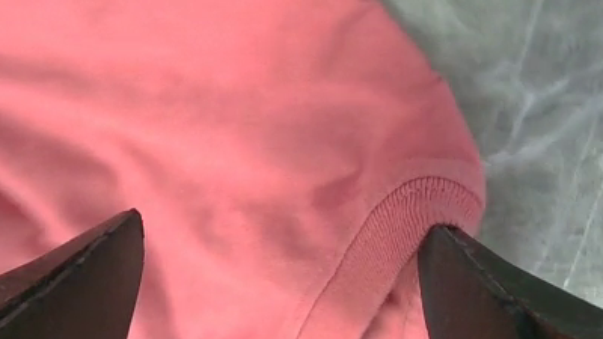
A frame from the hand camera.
Q: In this wrist-cam shot, is the cloth at (70,26) on the left or the right side of the fingers?
[A] right
[B] left
A: [B] left
Q: I need the approach-axis distance from the fingertips to the cloth at (70,26).
[A] 5.3 in
[B] 7.5 in
[C] 3.8 in
[D] 2.7 in
A: [D] 2.7 in
